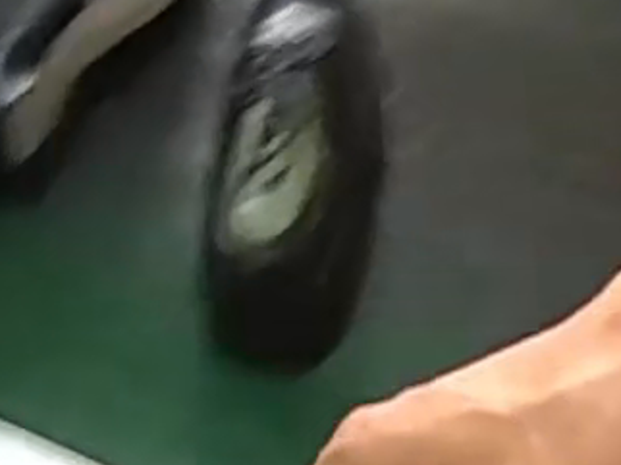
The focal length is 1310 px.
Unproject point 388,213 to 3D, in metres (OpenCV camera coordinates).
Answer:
(0.049, -0.012, 0.843)

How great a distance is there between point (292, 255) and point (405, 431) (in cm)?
30.2

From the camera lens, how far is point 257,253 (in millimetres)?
664

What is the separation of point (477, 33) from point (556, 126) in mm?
94

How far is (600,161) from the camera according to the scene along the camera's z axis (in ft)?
2.810

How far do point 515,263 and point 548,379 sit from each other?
496 mm

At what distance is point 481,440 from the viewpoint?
1.156ft

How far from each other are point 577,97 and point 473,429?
56.9cm

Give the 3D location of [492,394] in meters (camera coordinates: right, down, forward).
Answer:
(0.049, 0.044, 0.362)

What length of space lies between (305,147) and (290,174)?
20mm

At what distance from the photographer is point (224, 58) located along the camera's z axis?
0.898m

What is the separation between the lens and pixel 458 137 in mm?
868

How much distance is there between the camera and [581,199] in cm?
84.1

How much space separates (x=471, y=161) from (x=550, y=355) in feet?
1.632

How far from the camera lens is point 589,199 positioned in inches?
33.13

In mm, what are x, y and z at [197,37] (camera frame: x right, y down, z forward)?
(-79, -136, 914)

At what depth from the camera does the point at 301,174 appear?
689 mm

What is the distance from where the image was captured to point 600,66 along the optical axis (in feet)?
2.958
